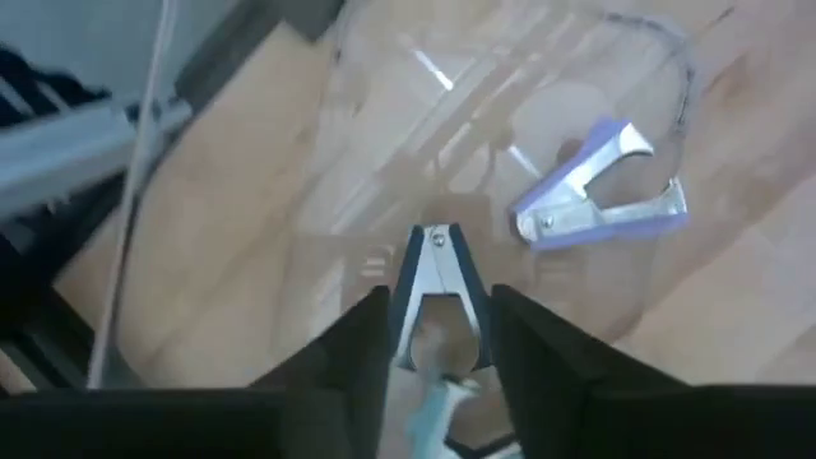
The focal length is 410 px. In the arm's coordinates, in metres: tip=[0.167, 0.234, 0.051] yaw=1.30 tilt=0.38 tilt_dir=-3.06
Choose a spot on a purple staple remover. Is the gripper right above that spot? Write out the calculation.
Purple staple remover: pixel (559, 217)
Where the gripper would land: (449, 285)
Error right in the image ≈ 0.040 m
Error up in the image ≈ 0.025 m
Image right, in the arm's axes = (cos(yaw), sin(yaw)) = (cos(1.30), sin(1.30)) = (0.267, 0.964)
Image up, in the arm's axes = (-sin(yaw), cos(yaw)) = (-0.964, 0.267)
Move = error right * image right + error up * image up = 0.040 * (0.267, 0.964) + 0.025 * (-0.964, 0.267) = (-0.013, 0.045) m
Goal = tip + move = (0.167, 0.234) + (-0.013, 0.045) = (0.154, 0.279) m
Length of the move = sqrt((-0.013)^2 + 0.045^2) = 0.047 m
Lined up (within 0.02 m)? 0.047 >= 0.02, so no
